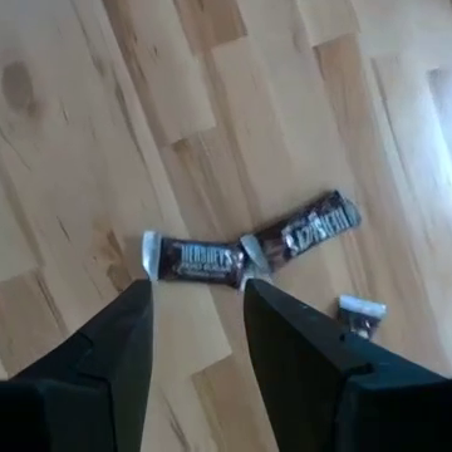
Looking down the gripper's axis, the fingertips are behind the dark brown candy bar near (x=327, y=217) by 6.6 in.
Centering the tool tip on the dark brown candy bar near (x=327, y=217) calls for a sideways translation of 3.9 in to the right.
